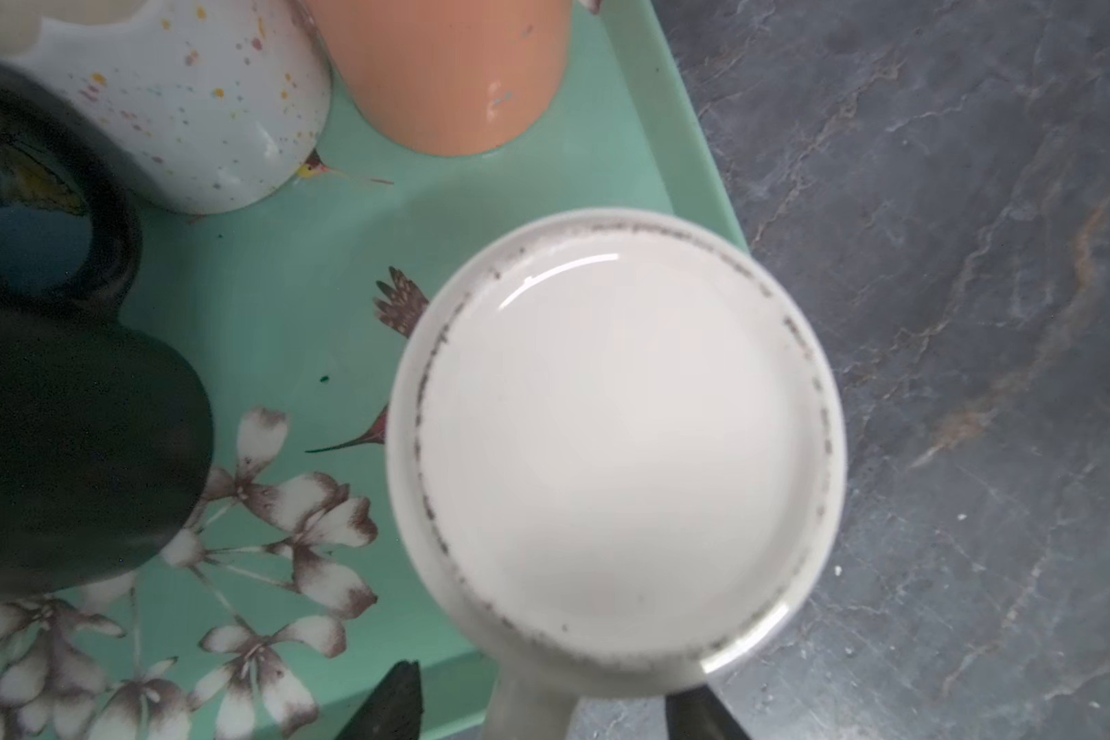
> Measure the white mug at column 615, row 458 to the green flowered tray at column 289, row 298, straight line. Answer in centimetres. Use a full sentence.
In the real scene, the white mug and the green flowered tray are separated by 14.3 cm, point to point.
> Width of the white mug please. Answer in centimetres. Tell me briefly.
Width-wise, the white mug comes in at 7.4 cm.
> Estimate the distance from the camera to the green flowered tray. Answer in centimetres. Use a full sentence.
Measured from the camera, the green flowered tray is 16.6 cm away.
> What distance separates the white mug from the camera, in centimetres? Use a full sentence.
The camera is separated from the white mug by 7.9 cm.
